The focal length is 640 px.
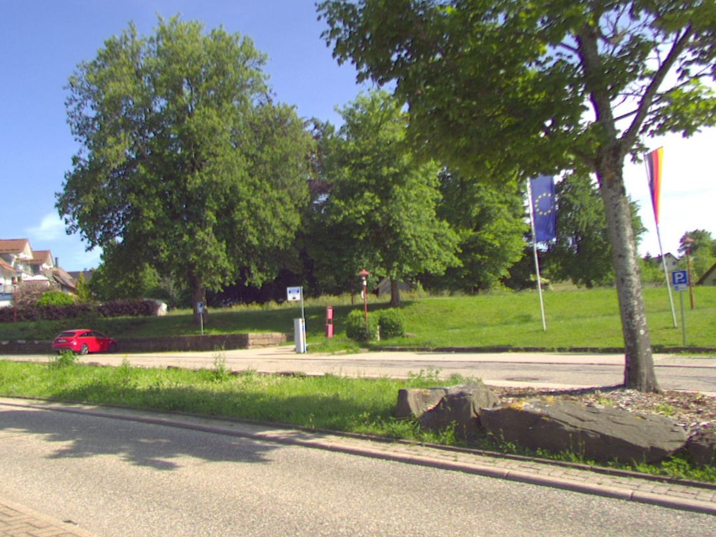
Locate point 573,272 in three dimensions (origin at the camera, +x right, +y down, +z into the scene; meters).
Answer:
(24.01, 0.51, 77.93)

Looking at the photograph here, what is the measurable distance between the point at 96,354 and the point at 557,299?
2981 cm

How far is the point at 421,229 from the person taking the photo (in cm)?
4081

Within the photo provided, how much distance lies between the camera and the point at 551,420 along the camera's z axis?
21.1ft

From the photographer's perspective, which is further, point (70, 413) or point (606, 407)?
point (70, 413)

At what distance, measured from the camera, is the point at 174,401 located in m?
9.49

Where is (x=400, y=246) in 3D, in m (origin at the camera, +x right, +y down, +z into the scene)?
(2.41, -1.25, 39.70)

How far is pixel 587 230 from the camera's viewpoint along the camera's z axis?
250 feet

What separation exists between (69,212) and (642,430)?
4163cm

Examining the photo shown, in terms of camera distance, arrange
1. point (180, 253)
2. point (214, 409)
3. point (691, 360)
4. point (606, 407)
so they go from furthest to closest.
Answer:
point (180, 253)
point (691, 360)
point (214, 409)
point (606, 407)

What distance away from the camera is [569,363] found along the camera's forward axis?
72.2 ft

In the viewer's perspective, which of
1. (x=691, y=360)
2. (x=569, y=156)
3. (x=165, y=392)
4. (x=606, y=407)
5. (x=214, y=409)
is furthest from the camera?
(x=691, y=360)

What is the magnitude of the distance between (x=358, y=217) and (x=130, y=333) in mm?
16877

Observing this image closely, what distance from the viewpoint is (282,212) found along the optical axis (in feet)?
122

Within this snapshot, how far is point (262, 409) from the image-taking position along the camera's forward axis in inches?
348

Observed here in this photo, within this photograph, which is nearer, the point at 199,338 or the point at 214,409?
the point at 214,409

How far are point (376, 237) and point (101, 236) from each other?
703 inches

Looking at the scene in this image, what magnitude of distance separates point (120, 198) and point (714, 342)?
101 feet

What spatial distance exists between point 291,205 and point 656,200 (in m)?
18.9

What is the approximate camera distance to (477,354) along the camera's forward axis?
28.9 meters

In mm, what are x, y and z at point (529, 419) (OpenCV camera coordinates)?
(1650, 1440, 6556)

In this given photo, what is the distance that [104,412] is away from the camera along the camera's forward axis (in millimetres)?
9891

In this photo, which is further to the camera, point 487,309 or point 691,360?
point 487,309
